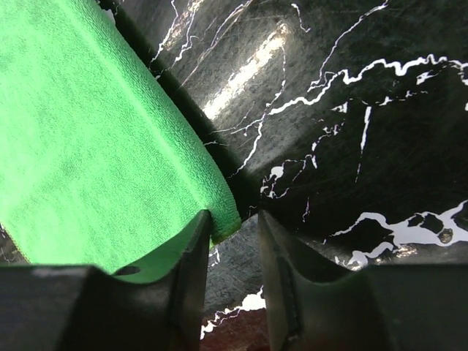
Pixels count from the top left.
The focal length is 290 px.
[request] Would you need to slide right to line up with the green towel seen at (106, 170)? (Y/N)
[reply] N
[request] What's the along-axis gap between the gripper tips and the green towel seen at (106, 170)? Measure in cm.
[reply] approx. 5.0 centimeters
